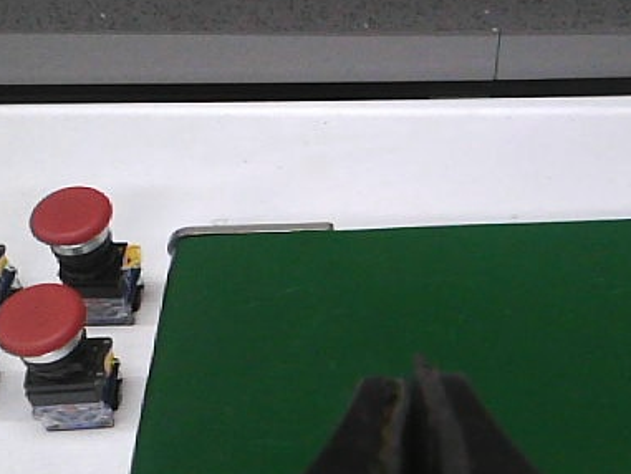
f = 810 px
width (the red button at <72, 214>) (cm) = 3.7
